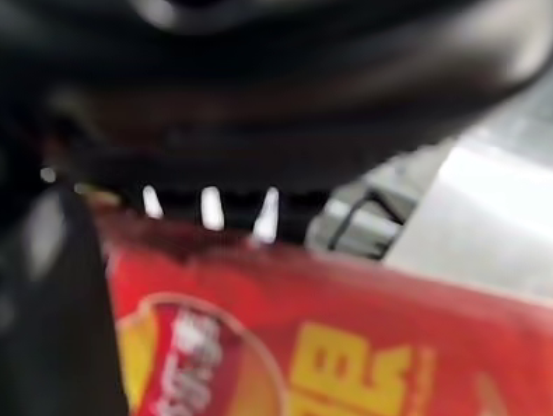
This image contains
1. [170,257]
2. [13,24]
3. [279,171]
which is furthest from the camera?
[170,257]

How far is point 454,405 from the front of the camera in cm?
9.7

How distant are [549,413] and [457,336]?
0.086 ft

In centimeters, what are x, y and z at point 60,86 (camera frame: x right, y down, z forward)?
(-2.4, -1.4, 4.8)

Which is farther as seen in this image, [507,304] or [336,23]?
[507,304]

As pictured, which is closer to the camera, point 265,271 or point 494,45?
point 494,45

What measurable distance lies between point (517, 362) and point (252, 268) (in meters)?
0.066

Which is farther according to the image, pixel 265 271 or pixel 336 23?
pixel 265 271

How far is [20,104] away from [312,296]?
75 mm

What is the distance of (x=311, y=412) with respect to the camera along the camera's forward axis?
97 millimetres

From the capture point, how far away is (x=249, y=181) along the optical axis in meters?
0.067

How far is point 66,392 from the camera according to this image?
62mm

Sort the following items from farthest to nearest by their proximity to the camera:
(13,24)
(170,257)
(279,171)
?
1. (170,257)
2. (279,171)
3. (13,24)

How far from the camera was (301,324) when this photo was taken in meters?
0.101

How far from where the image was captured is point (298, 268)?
0.109m

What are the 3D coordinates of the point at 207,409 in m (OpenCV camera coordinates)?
(-0.017, 0.050, 0.099)

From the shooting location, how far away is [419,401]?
9.7 cm

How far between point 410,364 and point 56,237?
8.2 cm

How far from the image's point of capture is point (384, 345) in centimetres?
10.0

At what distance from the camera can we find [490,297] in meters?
0.111

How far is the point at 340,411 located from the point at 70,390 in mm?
63

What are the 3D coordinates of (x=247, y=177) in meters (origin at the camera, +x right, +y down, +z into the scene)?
(-0.005, -0.005, 0.066)

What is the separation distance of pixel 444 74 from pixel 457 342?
0.070 meters
